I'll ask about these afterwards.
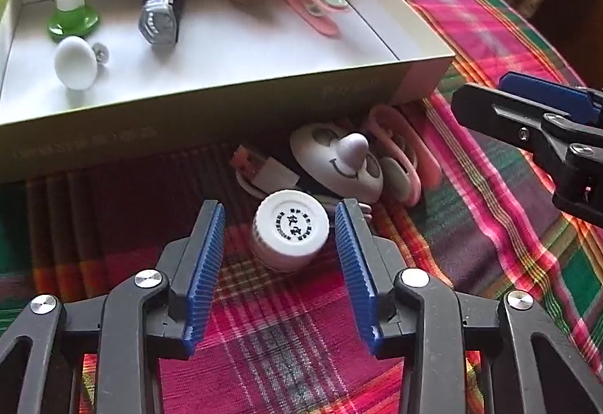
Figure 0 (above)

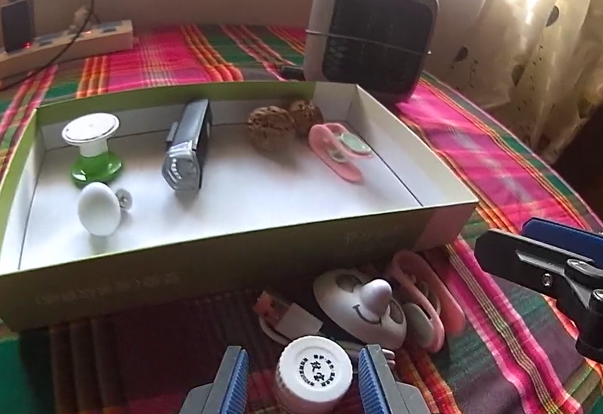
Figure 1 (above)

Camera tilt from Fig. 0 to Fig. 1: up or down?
up

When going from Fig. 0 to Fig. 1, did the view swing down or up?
up

